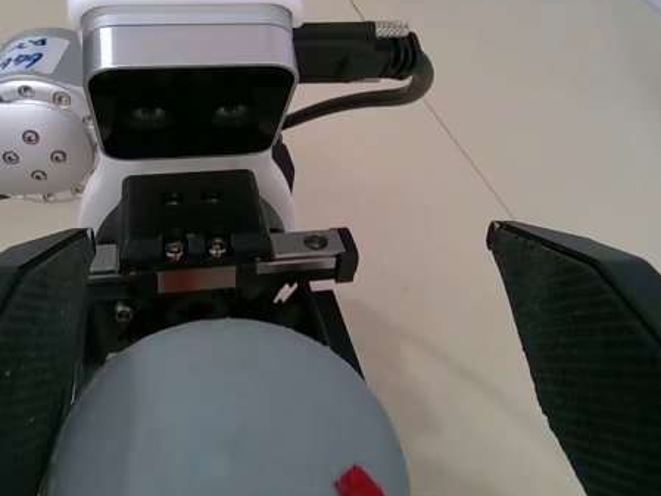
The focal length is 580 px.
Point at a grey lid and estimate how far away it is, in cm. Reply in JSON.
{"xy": [218, 434], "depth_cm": 7.7}
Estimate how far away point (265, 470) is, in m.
0.07
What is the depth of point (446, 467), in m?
0.26
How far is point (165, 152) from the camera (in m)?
0.14
